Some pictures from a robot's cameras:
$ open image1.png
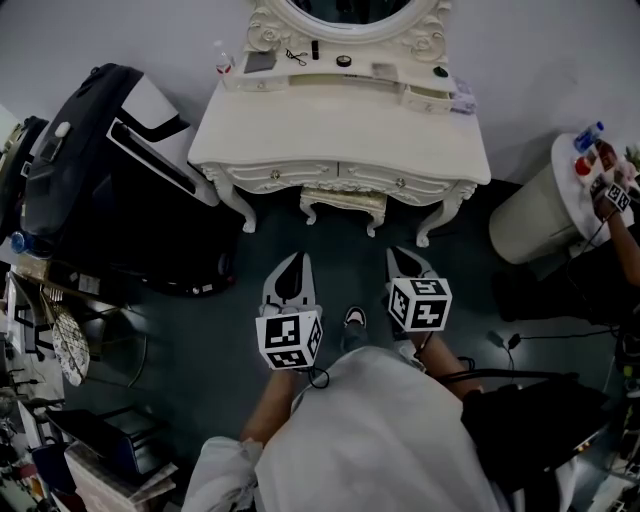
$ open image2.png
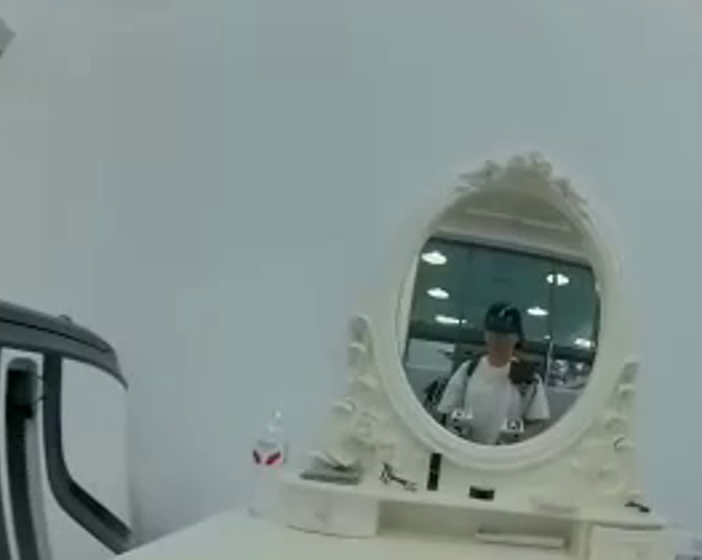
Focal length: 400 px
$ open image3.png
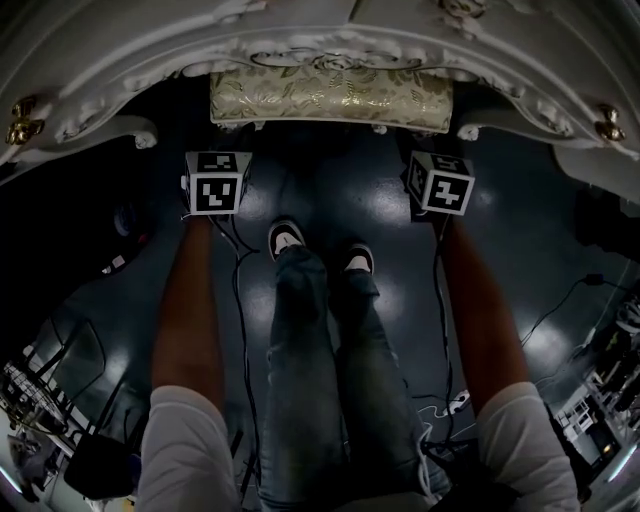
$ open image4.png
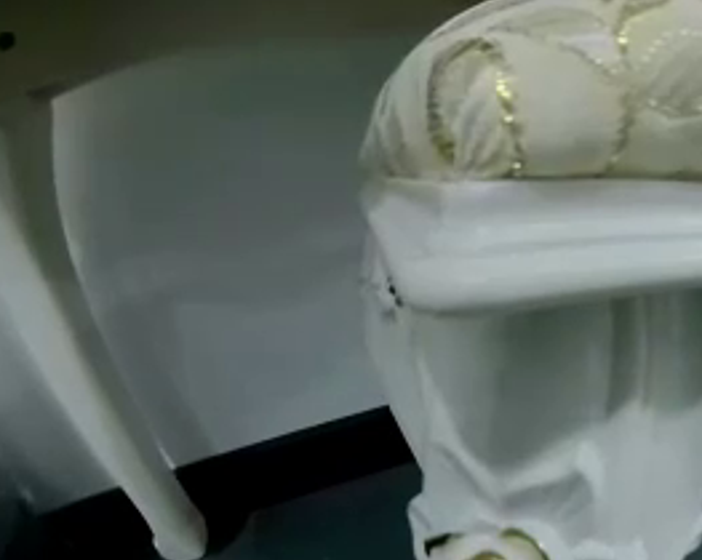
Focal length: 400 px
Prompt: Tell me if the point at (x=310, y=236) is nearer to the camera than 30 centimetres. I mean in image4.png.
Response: Nope.

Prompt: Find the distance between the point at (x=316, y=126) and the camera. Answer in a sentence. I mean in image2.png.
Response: The z-distance from the camera to the point at (x=316, y=126) is 102.8 centimetres.

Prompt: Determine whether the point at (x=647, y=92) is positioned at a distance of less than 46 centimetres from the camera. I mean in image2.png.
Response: Nope.

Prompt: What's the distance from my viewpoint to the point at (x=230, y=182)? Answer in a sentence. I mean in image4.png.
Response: From where the picture was taken, the point at (x=230, y=182) is about 45.8 centimetres away.

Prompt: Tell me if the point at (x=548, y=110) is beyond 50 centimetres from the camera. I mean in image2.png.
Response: Yep.

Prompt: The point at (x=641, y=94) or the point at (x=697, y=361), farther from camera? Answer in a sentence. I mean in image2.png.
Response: Checking the point at (x=641, y=94) against the point at (x=697, y=361), the farther from the camera turns out to be the point at (x=641, y=94).

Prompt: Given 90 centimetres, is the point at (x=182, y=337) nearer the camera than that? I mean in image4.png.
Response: Yep.

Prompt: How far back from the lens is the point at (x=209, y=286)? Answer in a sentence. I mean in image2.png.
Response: The camera depth at the point at (x=209, y=286) is 93.5 centimetres.

